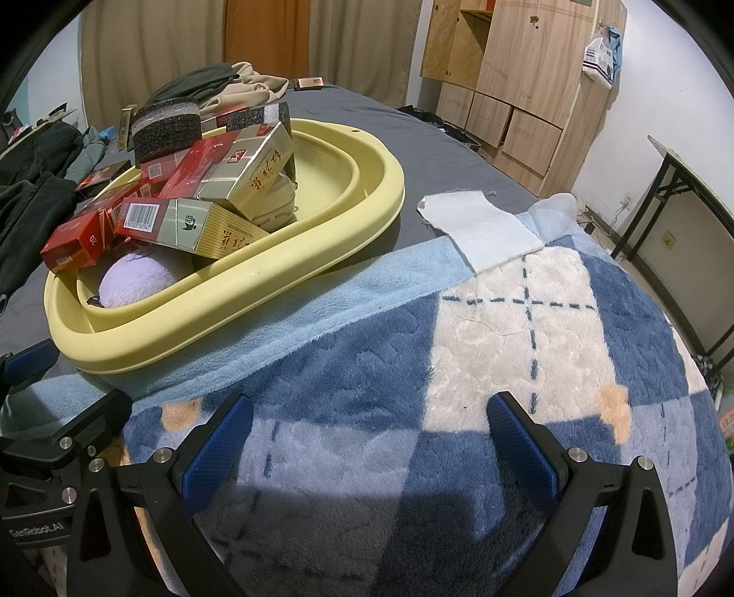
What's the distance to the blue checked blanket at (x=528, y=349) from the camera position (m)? approximately 0.097 m
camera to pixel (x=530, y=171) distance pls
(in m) approximately 1.299 m
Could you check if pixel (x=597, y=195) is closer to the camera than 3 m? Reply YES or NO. YES
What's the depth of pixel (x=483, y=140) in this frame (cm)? approximately 141.6 cm
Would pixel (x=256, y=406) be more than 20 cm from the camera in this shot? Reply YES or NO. NO
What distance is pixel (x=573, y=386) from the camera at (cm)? approximately 8.6 cm
